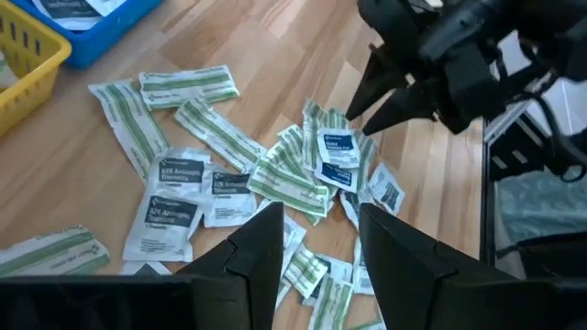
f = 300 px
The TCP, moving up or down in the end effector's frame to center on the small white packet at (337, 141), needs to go 3.2 cm down.
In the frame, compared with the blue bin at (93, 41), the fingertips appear lower.
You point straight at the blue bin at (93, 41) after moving 14.5 cm left and 6.7 cm up.
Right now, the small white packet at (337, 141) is 23.5 cm from the gripper tips.
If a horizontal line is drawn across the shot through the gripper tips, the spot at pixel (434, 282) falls below it.
